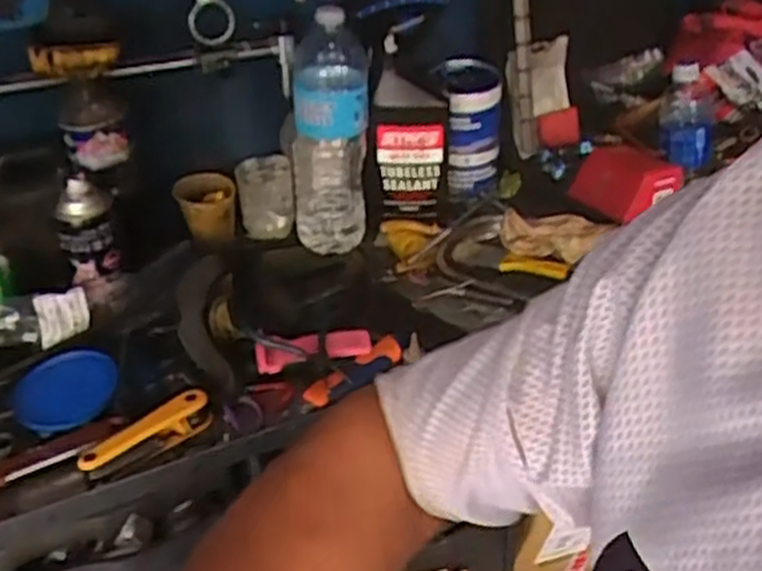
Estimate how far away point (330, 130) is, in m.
1.004
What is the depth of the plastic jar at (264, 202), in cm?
113.1
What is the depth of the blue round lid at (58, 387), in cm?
86.8
